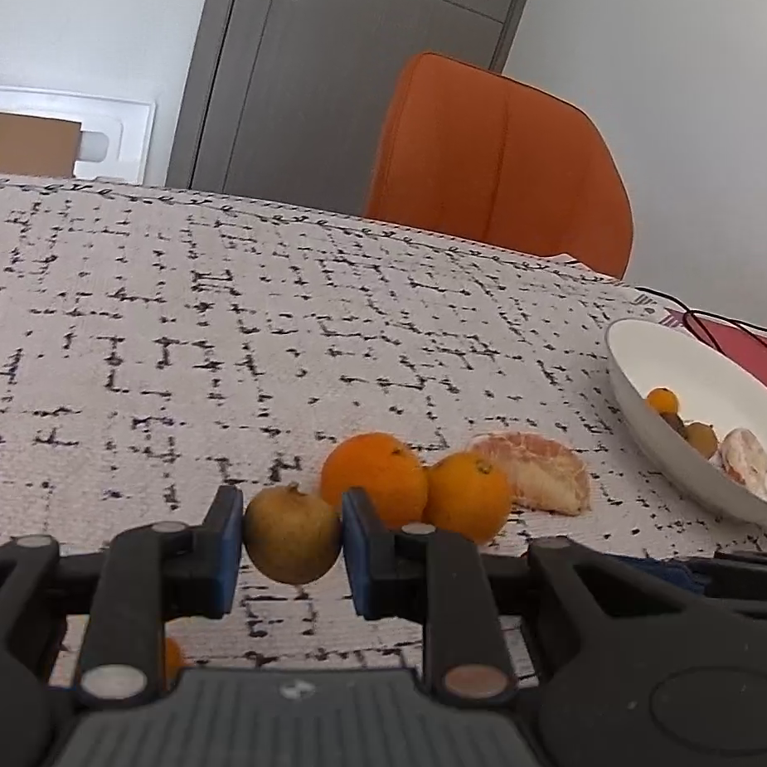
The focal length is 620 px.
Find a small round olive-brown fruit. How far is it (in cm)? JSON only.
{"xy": [290, 533], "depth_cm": 13.3}
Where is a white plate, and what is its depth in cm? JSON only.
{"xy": [649, 353], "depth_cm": 40.3}
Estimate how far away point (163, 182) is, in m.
1.658
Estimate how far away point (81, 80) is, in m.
1.454
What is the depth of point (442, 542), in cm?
9.9
